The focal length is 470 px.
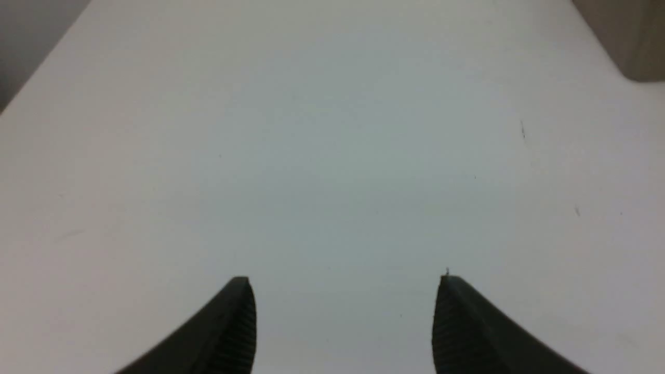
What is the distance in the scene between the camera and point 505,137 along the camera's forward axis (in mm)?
319

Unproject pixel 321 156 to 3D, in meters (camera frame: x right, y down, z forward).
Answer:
(-0.009, -0.025, 0.315)

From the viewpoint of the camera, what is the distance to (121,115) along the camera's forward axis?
1.160ft

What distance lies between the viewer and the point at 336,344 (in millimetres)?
228

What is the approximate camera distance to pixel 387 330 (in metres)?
0.23

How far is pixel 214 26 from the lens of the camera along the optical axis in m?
0.43

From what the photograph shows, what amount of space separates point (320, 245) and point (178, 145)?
0.437ft

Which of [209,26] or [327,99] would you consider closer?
[327,99]

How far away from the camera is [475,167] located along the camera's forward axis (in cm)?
30.2

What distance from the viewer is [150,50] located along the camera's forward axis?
410 millimetres

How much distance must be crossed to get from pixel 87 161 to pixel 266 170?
124mm

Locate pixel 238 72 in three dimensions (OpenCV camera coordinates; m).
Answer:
(-0.078, -0.098, 0.382)

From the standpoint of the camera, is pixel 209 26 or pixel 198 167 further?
pixel 209 26

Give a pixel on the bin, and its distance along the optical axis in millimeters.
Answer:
[630, 37], 324 millimeters

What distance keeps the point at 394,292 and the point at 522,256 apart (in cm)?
7.4

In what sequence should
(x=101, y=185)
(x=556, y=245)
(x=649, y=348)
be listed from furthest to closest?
(x=101, y=185)
(x=556, y=245)
(x=649, y=348)

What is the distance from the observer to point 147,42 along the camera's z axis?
1.374 ft

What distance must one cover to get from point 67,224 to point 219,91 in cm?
14.7
